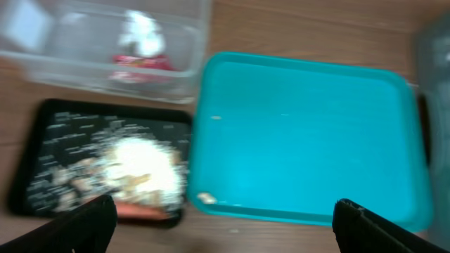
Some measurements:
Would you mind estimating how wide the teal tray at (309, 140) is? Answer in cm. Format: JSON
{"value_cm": 42.5}
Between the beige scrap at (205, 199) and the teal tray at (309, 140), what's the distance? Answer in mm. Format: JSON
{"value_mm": 214}
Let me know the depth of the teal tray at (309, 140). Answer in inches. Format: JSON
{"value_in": 16.6}
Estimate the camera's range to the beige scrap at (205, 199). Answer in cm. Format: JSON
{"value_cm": 37.6}
